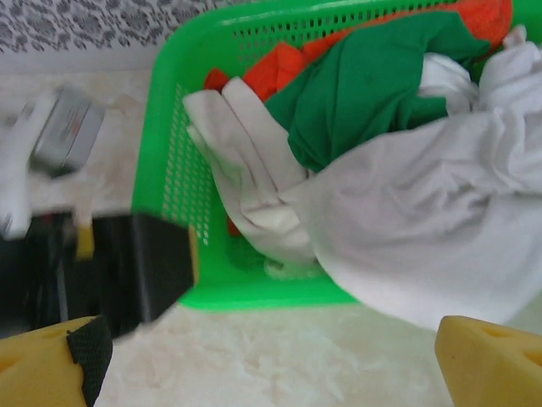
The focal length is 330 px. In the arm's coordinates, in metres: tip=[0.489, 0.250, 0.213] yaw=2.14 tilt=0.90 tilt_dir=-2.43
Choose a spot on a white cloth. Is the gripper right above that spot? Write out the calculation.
White cloth: at (422, 220)
Spot straight below the gripper: (312, 352)
Gap right in the picture ≈ 0.072 m
Gap up in the picture ≈ 0.067 m
Picture right, in the arm's axes = (cos(yaw), sin(yaw)) = (cos(2.14), sin(2.14)) = (-0.539, 0.842)
Picture up, in the arm's axes = (-sin(yaw), cos(yaw)) = (-0.842, -0.539)
Move = gap right × picture right + gap up × picture up = 0.072 × (-0.539, 0.842) + 0.067 × (-0.842, -0.539) = (-0.095, 0.025) m
New position = tip + move = (0.489, 0.250) + (-0.095, 0.025) = (0.394, 0.275) m
Length of the move = √((-0.095)² + 0.025²) = 0.098 m
Lined up (within 0.02 m)? 0.098 ≥ 0.02, so no
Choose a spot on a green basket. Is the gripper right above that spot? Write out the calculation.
Green basket: at (229, 38)
Spot straight below the gripper: (312, 352)
Gap right in the picture ≈ -0.054 m
Gap up in the picture ≈ 0.253 m
Picture right, in the arm's axes = (cos(yaw), sin(yaw)) = (cos(2.14), sin(2.14)) = (-0.539, 0.842)
Picture up, in the arm's axes = (-sin(yaw), cos(yaw)) = (-0.842, -0.539)
Move = gap right × picture right + gap up × picture up = -0.054 × (-0.539, 0.842) + 0.253 × (-0.842, -0.539) = (-0.184, -0.182) m
New position = tip + move = (0.489, 0.250) + (-0.184, -0.182) = (0.305, 0.068) m
Length of the move = √((-0.184)² + (-0.182)²) = 0.259 m
Lined up (within 0.02 m)? 0.259 ≥ 0.02, so no
